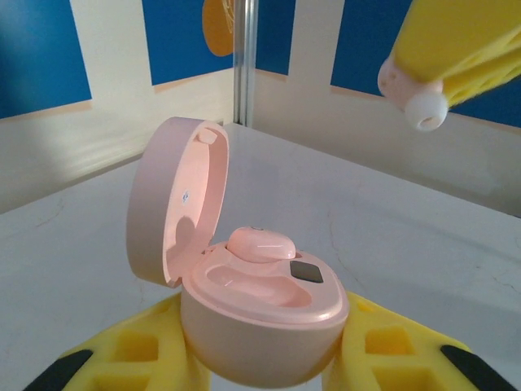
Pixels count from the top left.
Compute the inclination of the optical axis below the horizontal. 33°
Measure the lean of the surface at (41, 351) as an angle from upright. 90°
